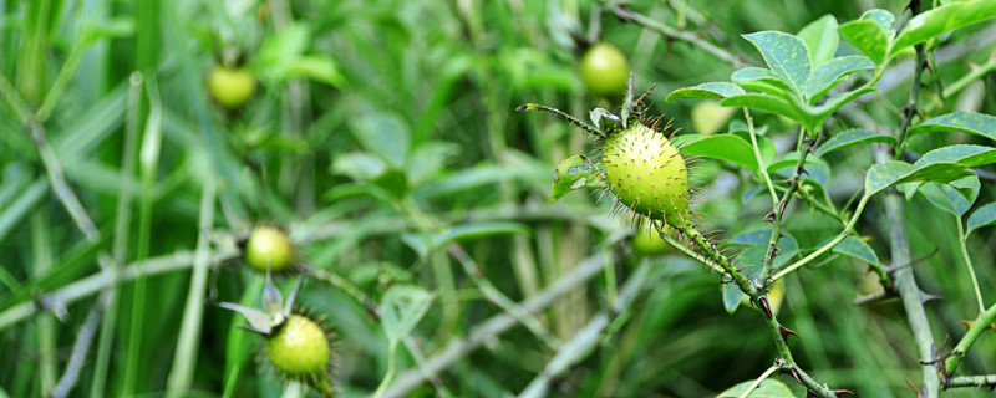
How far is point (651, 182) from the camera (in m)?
0.521
